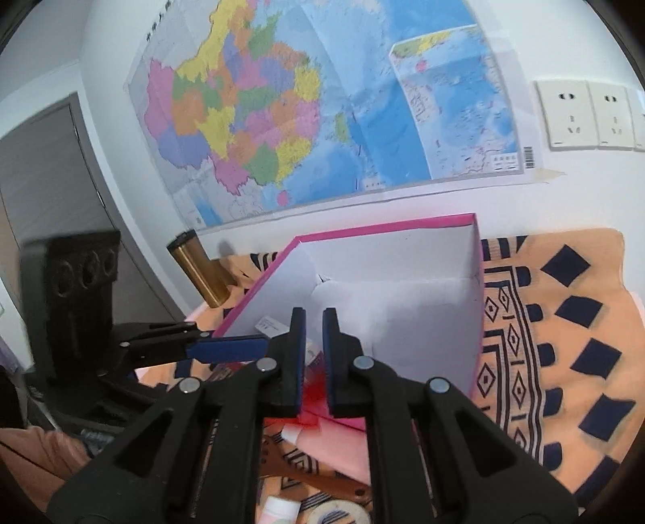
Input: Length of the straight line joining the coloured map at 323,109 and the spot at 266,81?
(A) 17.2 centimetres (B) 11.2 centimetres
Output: (B) 11.2 centimetres
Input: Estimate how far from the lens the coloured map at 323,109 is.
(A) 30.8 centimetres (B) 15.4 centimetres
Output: (A) 30.8 centimetres
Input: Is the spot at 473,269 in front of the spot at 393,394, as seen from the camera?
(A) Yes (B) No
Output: (B) No
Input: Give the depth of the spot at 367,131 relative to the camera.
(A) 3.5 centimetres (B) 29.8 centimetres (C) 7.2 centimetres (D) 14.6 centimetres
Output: (B) 29.8 centimetres
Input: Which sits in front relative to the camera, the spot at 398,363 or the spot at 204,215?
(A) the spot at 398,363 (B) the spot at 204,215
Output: (A) the spot at 398,363
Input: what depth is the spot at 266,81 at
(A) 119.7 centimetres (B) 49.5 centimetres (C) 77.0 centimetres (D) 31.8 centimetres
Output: (D) 31.8 centimetres
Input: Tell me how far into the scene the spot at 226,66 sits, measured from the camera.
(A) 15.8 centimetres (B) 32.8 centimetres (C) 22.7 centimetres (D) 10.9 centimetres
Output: (B) 32.8 centimetres
